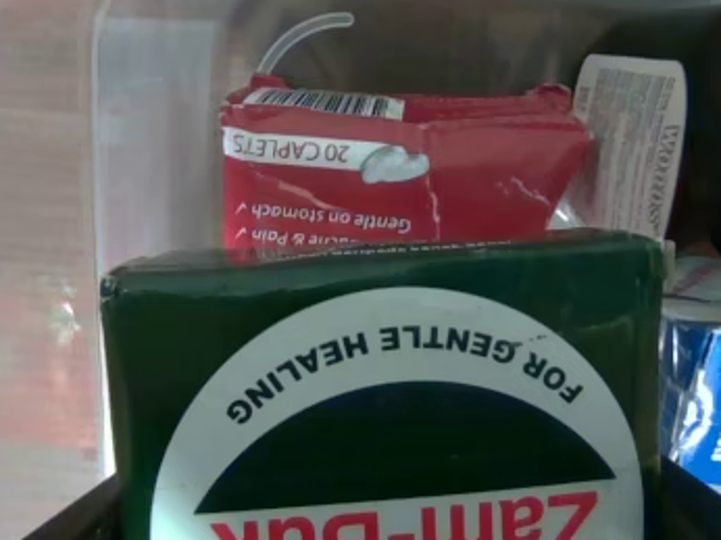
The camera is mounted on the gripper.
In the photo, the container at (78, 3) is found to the left of the gripper.
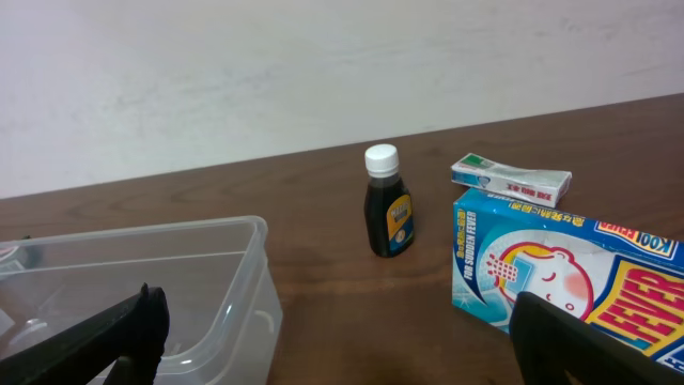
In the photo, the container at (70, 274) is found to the left of the gripper.
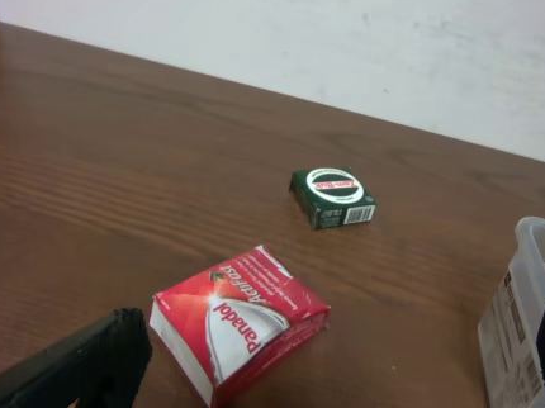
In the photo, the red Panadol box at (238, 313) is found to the left of the gripper.
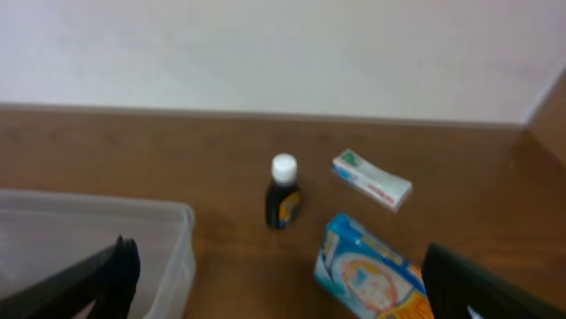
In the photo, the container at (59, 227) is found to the left of the gripper.
